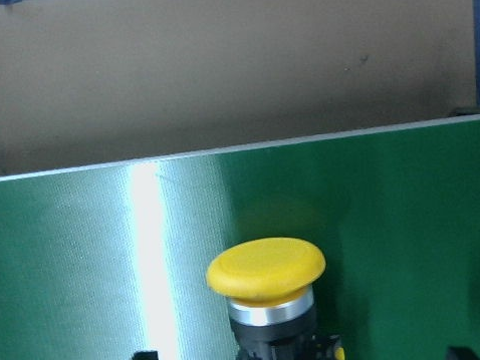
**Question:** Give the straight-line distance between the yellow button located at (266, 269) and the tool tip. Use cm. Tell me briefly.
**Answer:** The yellow button located at (266, 269) is located 3.5 centimeters from the end effector's fingertips.

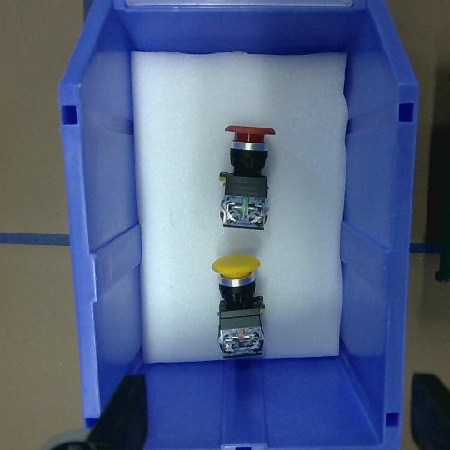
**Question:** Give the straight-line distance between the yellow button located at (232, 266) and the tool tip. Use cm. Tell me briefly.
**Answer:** The yellow button located at (232, 266) is located 19.0 centimeters from the end effector's fingertips.

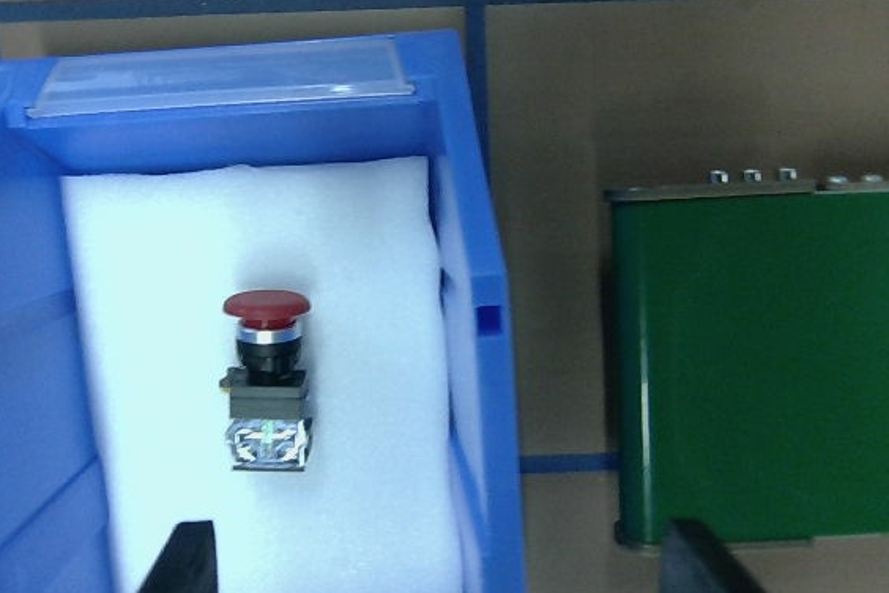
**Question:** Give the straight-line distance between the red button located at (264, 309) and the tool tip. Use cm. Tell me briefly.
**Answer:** The red button located at (264, 309) is located 17.0 centimeters from the end effector's fingertips.

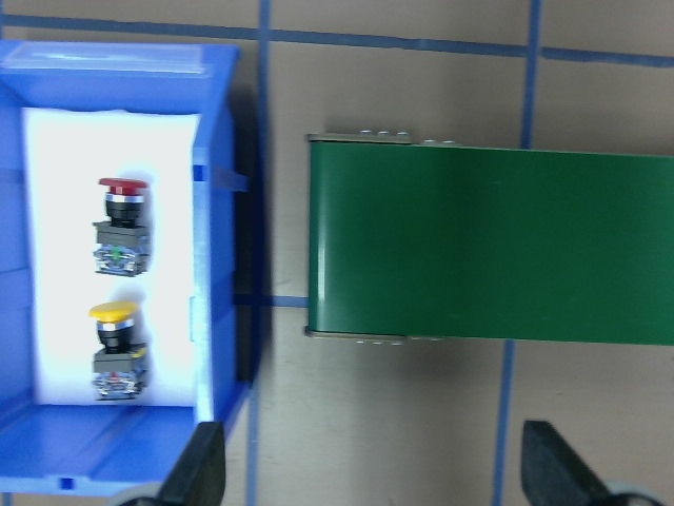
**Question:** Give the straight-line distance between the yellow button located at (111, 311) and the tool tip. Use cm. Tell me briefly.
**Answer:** The yellow button located at (111, 311) is located 31.6 centimeters from the end effector's fingertips.

